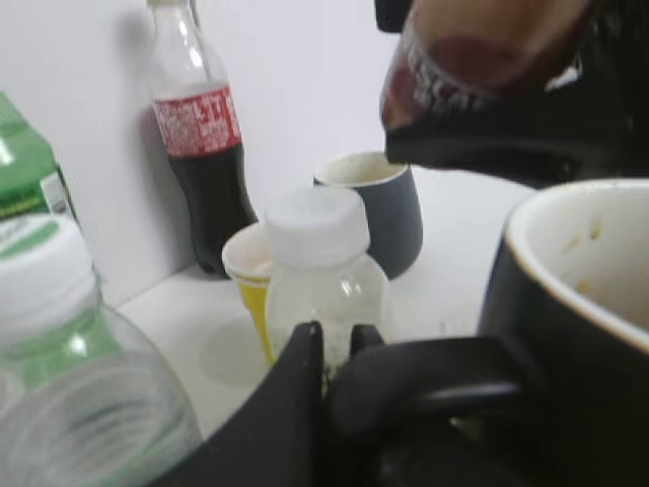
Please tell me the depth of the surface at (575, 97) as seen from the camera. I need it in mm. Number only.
154
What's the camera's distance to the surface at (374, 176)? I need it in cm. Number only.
42.0
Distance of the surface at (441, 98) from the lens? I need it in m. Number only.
0.174
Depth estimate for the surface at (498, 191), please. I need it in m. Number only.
0.511
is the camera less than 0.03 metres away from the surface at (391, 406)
No
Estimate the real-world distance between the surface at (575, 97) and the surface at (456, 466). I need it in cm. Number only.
12.9
